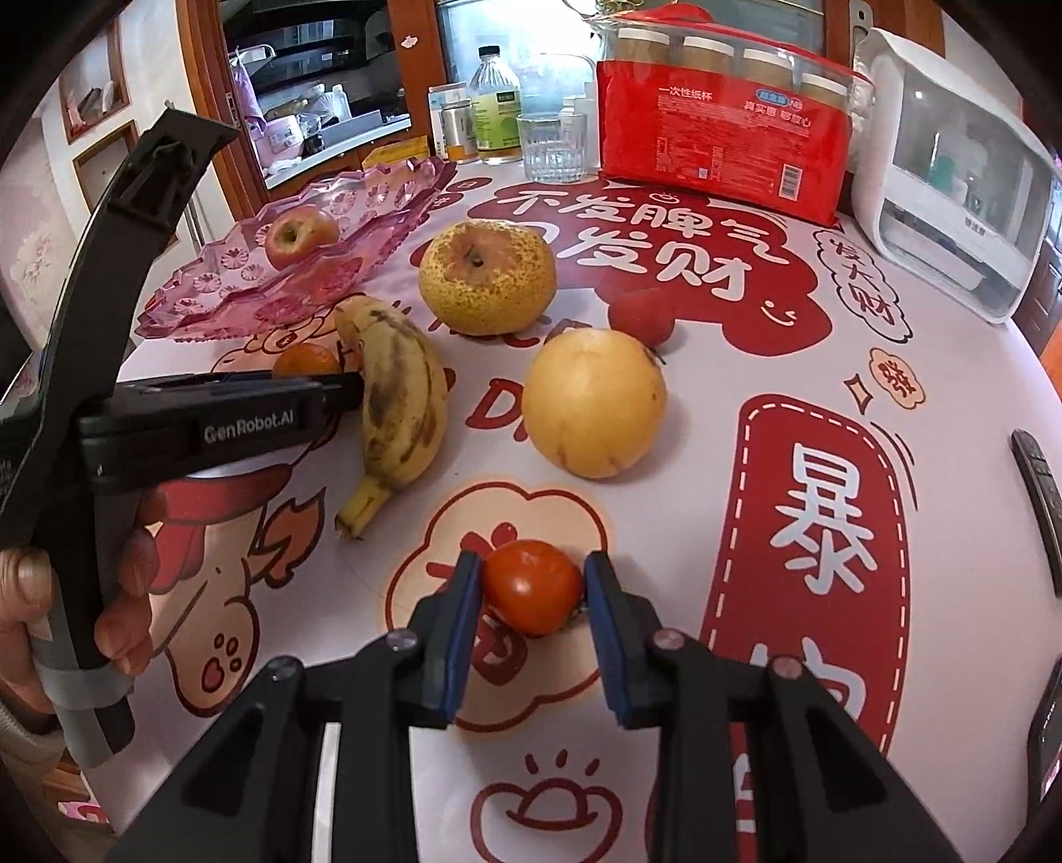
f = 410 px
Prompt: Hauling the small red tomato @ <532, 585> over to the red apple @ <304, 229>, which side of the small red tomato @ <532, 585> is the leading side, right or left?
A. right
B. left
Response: B.

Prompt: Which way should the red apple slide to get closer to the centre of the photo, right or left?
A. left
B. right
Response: B.

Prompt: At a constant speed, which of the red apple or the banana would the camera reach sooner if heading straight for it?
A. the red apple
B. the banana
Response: B.

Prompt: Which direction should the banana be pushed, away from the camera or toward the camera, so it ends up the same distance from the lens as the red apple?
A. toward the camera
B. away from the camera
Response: B.

